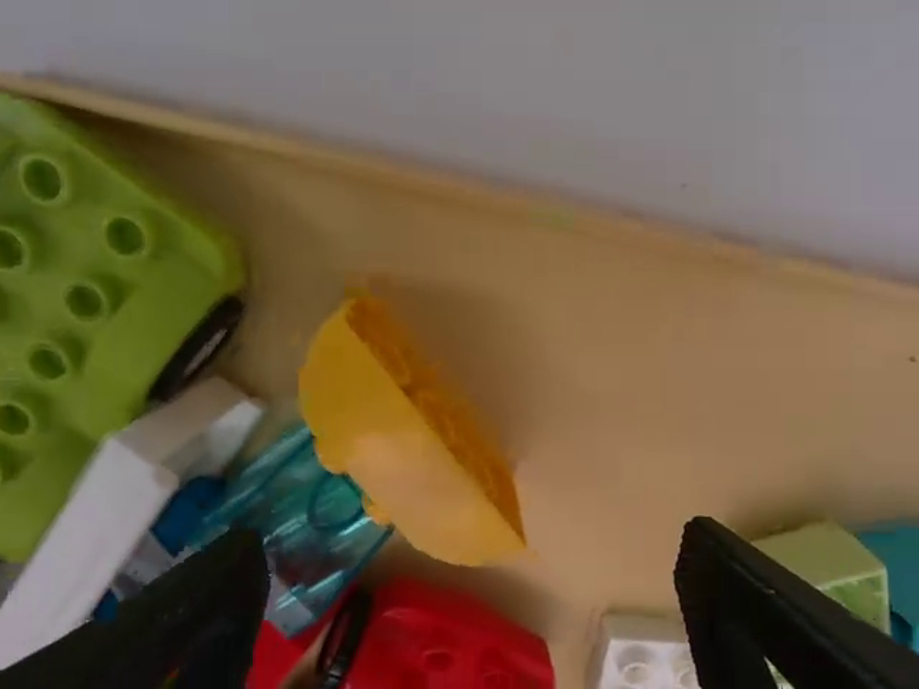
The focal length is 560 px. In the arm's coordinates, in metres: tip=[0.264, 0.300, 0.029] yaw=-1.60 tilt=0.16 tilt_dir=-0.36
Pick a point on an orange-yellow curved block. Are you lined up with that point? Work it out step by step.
Orange-yellow curved block: pixel (381, 412)
Going straight down, the gripper lands at: (468, 481)
Gap right in the image: about -0.017 m
Gap up in the image: about 0.015 m
Image right, in the arm's axes = (cos(yaw), sin(yaw)) = (cos(-1.60), sin(-1.60)) = (-0.029, -1.000)
Image up, in the arm's axes = (-sin(yaw), cos(yaw)) = (1.000, -0.029)
Move = gap right * image right + gap up * image up = -0.017 * (-0.029, -1.000) + 0.015 * (1.000, -0.029) = (0.015, 0.017) m
New position = tip + move = (0.264, 0.300) + (0.015, 0.017) = (0.279, 0.317) m
Distance to move = sqrt(0.015^2 + 0.017^2) = 0.023 m
Lined up (within 0.02 m)? 0.023 >= 0.02, so no
